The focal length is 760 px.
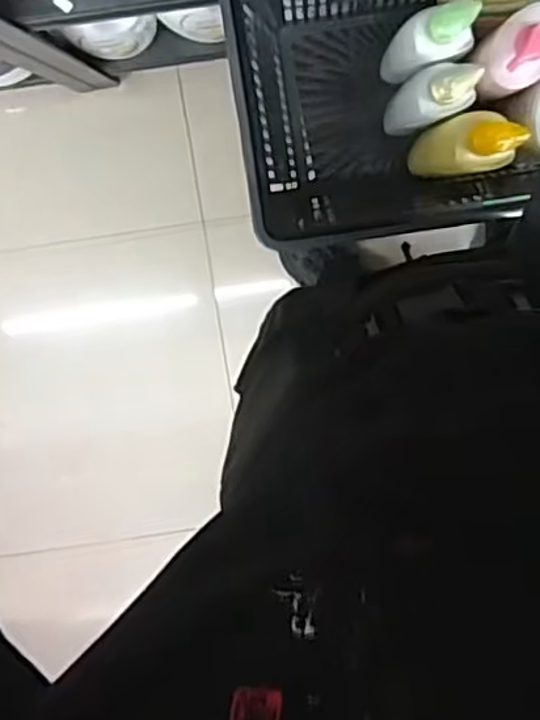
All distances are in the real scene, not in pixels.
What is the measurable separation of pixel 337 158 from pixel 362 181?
0.048 meters

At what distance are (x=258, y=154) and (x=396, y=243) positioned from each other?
0.601 ft

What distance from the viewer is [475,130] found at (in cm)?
78.3

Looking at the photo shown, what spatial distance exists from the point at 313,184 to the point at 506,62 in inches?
13.41

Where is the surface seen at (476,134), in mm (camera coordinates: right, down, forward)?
(220, -241, 780)

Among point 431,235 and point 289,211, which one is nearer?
point 431,235

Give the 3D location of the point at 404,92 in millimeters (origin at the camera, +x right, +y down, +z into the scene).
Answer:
(160, -320, 873)

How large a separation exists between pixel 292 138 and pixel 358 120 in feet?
0.314

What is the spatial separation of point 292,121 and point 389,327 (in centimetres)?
65.1

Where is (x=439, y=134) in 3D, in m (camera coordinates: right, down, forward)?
(0.194, -0.259, 0.840)

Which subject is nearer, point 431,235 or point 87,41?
point 431,235

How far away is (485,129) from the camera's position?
0.776m

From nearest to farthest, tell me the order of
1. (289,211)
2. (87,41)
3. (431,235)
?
(431,235) → (289,211) → (87,41)

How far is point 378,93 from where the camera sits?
3.246 feet

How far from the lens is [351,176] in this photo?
3.390 feet

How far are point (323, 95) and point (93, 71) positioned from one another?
1.494 ft

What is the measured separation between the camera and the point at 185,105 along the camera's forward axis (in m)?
1.416

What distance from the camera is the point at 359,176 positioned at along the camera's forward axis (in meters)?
1.033

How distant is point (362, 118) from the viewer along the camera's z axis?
100.5cm

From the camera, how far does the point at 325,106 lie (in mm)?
1008

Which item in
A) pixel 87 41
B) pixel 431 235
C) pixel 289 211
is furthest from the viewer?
pixel 87 41

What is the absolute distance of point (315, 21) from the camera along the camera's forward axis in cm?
97.1
